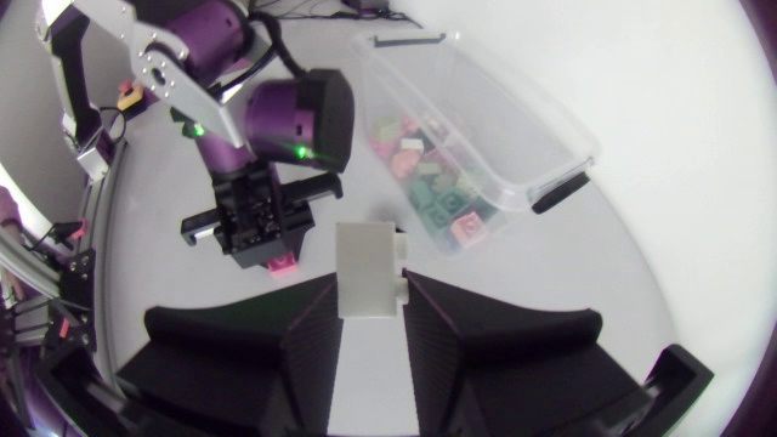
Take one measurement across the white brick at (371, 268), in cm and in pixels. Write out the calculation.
Real span ≈ 3.6 cm
Opposite edges: (371, 222), (373, 317)
Span in pixels = √((373 - 371)² + (317 - 222)²) = 95 px
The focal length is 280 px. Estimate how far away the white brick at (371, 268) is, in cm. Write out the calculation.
Distance from the camera = focal length × real span / span in pixels = 280 × 3.6 / 95 = 10.6 cm
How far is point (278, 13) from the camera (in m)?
0.851
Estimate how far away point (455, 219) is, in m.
0.272
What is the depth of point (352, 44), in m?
0.298
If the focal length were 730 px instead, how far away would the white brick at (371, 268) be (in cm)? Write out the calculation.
Distance from the camera = focal length × real span / span in pixels = 730 × 3.6 / 95 = 27.7 cm
